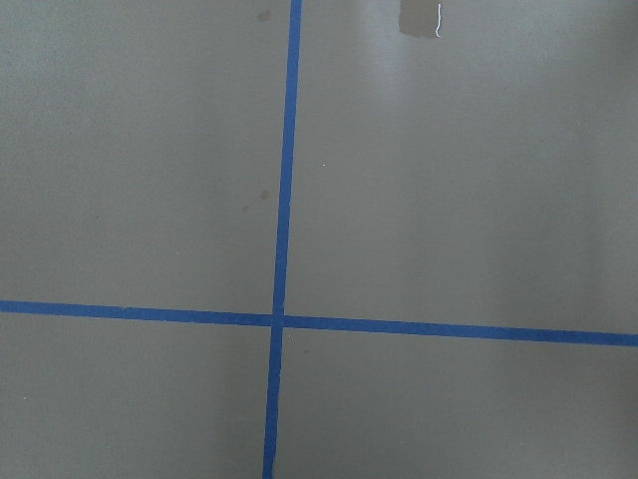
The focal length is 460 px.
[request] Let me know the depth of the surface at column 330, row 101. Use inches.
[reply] 16 in
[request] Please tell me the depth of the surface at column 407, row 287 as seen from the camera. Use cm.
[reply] 39 cm
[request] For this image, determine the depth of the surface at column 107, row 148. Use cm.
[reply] 41 cm
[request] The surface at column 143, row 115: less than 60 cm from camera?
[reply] yes
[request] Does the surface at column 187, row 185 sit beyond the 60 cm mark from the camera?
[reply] no
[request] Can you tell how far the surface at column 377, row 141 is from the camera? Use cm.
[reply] 40 cm
